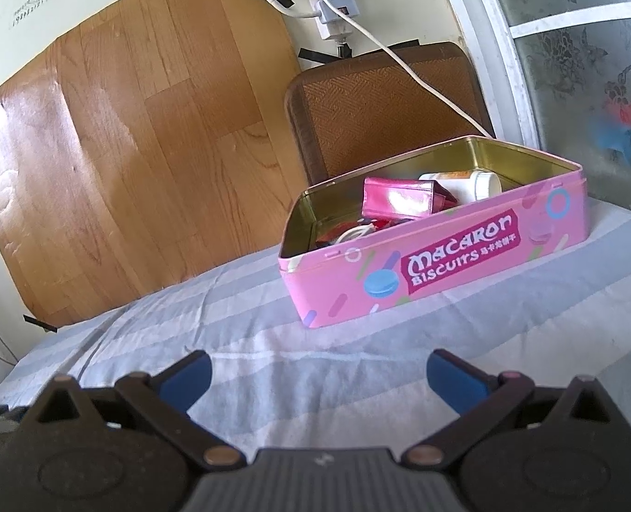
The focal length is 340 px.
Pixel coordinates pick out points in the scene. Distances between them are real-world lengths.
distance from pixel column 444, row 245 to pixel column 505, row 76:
49.3 cm
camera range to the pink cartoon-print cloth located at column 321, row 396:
no pink cartoon-print cloth in this image
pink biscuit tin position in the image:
column 435, row 270
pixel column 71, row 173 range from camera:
50.7 cm
